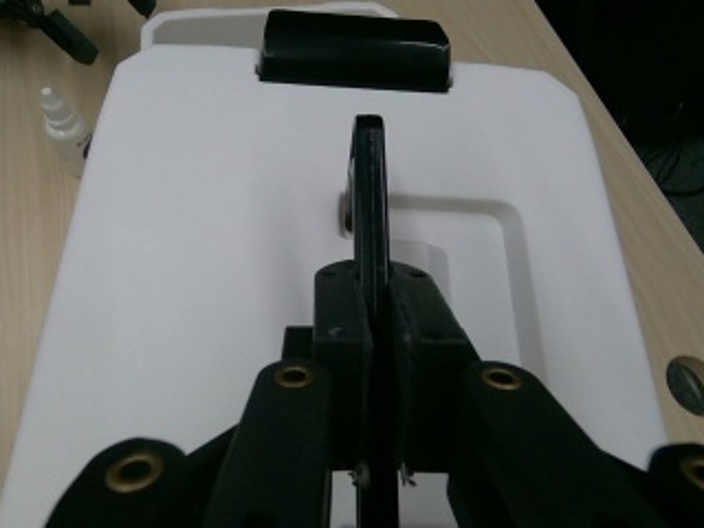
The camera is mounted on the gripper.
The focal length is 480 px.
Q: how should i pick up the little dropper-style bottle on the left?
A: hold it gently around the body and keep it upright so you don't squeeze anything out.
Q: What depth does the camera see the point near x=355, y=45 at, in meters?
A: Maybe 0.165 metres.
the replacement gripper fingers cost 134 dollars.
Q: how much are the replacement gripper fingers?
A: they cost 134 dollars.
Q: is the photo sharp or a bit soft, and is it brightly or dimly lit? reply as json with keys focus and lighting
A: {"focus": "a bit soft", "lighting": "dim"}
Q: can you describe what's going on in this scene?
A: a black gripper is holding a thin, dark, flat object upright over a white plastic surface with a black piece at its far edge. it all sits on a light wood-look table, with a small white bottle off to the left and a dark area with cables at the right.
